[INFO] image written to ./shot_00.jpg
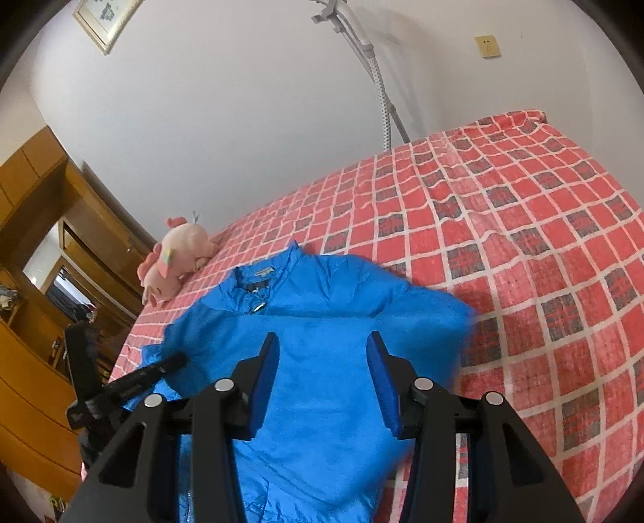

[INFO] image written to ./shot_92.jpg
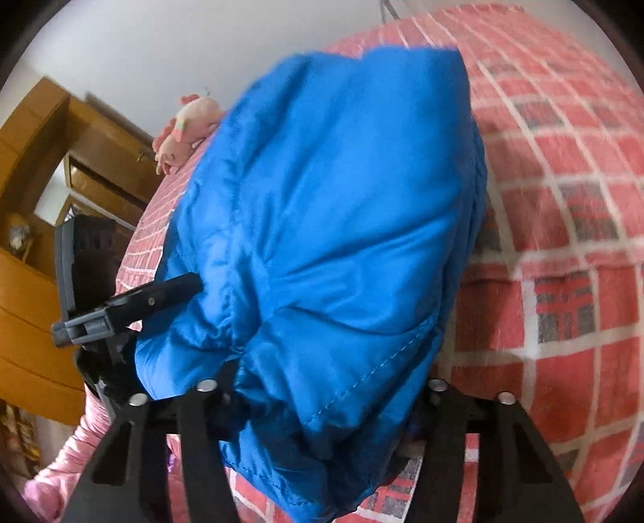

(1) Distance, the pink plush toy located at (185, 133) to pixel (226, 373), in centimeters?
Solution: around 85cm
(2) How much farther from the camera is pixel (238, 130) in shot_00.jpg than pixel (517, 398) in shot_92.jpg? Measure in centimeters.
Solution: 84cm
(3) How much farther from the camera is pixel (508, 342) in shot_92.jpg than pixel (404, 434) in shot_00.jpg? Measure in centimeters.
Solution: 3cm
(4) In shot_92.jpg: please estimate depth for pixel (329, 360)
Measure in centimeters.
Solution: around 8cm
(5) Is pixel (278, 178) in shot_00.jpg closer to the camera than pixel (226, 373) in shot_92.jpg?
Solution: no
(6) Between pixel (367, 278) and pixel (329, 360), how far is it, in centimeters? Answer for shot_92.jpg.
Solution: around 3cm
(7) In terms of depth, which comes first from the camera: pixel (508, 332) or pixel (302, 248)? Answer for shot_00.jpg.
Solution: pixel (508, 332)
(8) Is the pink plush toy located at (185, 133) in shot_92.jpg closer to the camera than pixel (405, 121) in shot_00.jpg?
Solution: yes
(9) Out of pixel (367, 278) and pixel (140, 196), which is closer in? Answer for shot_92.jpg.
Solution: pixel (367, 278)
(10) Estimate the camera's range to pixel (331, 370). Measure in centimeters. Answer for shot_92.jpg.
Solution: around 8cm
